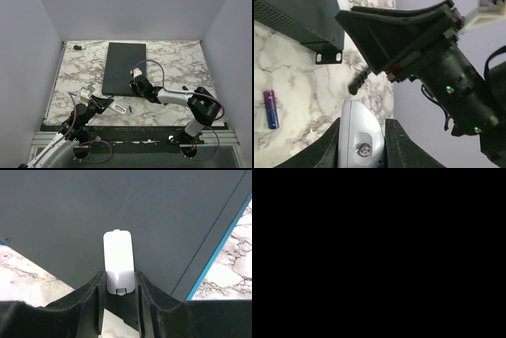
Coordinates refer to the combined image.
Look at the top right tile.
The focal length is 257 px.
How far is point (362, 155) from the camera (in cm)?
9.8
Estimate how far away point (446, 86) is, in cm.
27.6
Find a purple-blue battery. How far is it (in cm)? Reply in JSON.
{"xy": [271, 109], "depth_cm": 28.2}
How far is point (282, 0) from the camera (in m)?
0.241
